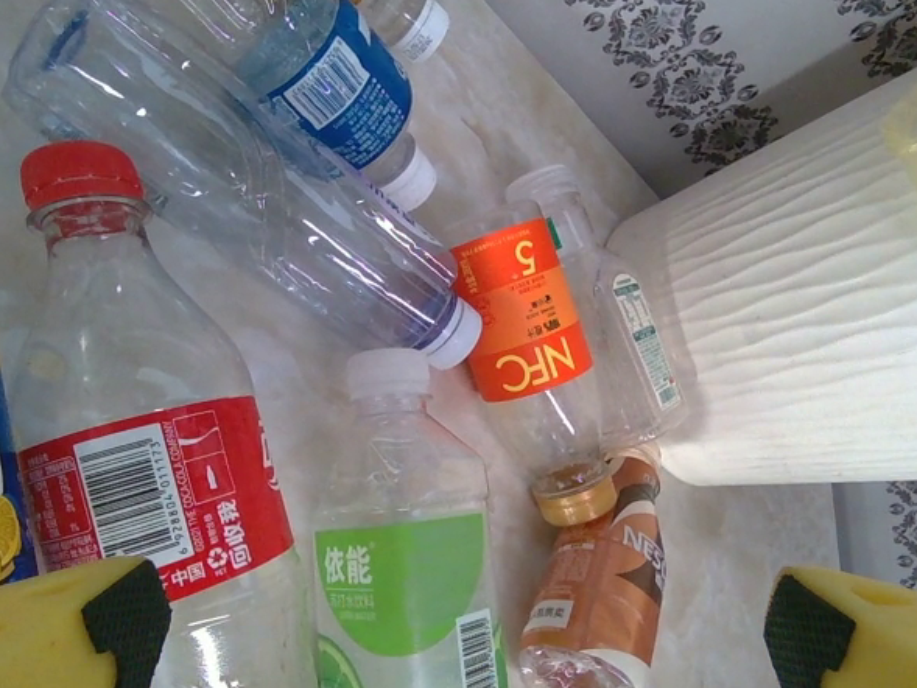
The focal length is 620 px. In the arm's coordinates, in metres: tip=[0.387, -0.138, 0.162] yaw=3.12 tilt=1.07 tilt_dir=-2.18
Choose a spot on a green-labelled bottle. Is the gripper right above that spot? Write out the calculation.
Green-labelled bottle: at (400, 590)
Going straight down, the gripper lands at: (213, 593)
Offset right in the picture ≈ 0.065 m
Offset up in the picture ≈ 0.002 m
Picture right, in the arm's axes = (cos(yaw), sin(yaw)) = (cos(3.12), sin(3.12)) = (-1.000, 0.022)
Picture up, in the arm's axes = (-sin(yaw), cos(yaw)) = (-0.022, -1.000)
Move = offset right · picture right + offset up · picture up = 0.065 · (-1.000, 0.022) + 0.002 · (-0.022, -1.000) = (-0.065, -0.001) m
New position = tip + move = (0.387, -0.138) + (-0.065, -0.001) = (0.322, -0.139) m
Length of the move = √((-0.065)² + (-0.001)²) = 0.065 m
Lined up (within 0.02 m)? 0.065 ≥ 0.02, so no
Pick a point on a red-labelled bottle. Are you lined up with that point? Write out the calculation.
Red-labelled bottle: at (144, 489)
Going straight down, the gripper lands at: (213, 593)
Offset right in the picture ≈ -0.020 m
Offset up in the picture ≈ 0.023 m
Picture right, in the arm's axes = (cos(yaw), sin(yaw)) = (cos(3.12), sin(3.12)) = (-1.000, 0.022)
Picture up, in the arm's axes = (-sin(yaw), cos(yaw)) = (-0.022, -1.000)
Move = offset right · picture right + offset up · picture up = -0.020 · (-1.000, 0.022) + 0.023 · (-0.022, -1.000) = (0.019, -0.023) m
New position = tip + move = (0.387, -0.138) + (0.019, -0.023) = (0.406, -0.161) m
Length of the move = √(0.019² + (-0.023)²) = 0.030 m
Lined up (within 0.02 m)? 0.030 ≥ 0.02, so no
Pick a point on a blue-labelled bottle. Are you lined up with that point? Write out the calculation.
Blue-labelled bottle: at (323, 84)
Going straight down, the gripper lands at: (213, 593)
Offset right in the picture ≈ 0.013 m
Offset up in the picture ≈ 0.175 m
Picture right, in the arm's axes = (cos(yaw), sin(yaw)) = (cos(3.12), sin(3.12)) = (-1.000, 0.022)
Picture up, in the arm's axes = (-sin(yaw), cos(yaw)) = (-0.022, -1.000)
Move = offset right · picture right + offset up · picture up = 0.013 · (-1.000, 0.022) + 0.175 · (-0.022, -1.000) = (-0.017, -0.175) m
New position = tip + move = (0.387, -0.138) + (-0.017, -0.175) = (0.370, -0.313) m
Length of the move = √((-0.017)² + (-0.175)²) = 0.176 m
Lined up (within 0.02 m)? 0.176 ≥ 0.02, so no
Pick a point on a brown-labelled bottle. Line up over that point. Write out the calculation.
Brown-labelled bottle: at (603, 590)
Going straight down, the gripper lands at: (213, 593)
Offset right in the picture ≈ 0.179 m
Offset up in the picture ≈ 0.004 m
Picture right, in the arm's axes = (cos(yaw), sin(yaw)) = (cos(3.12), sin(3.12)) = (-1.000, 0.022)
Picture up, in the arm's axes = (-sin(yaw), cos(yaw)) = (-0.022, -1.000)
Move = offset right · picture right + offset up · picture up = 0.179 · (-1.000, 0.022) + 0.004 · (-0.022, -1.000) = (-0.179, 0.000) m
New position = tip + move = (0.387, -0.138) + (-0.179, 0.000) = (0.208, -0.138) m
Length of the move = √((-0.179)² + 0.000²) = 0.179 m
Lined up before the move (within 0.02 m)? 0.179 ≥ 0.02, so no
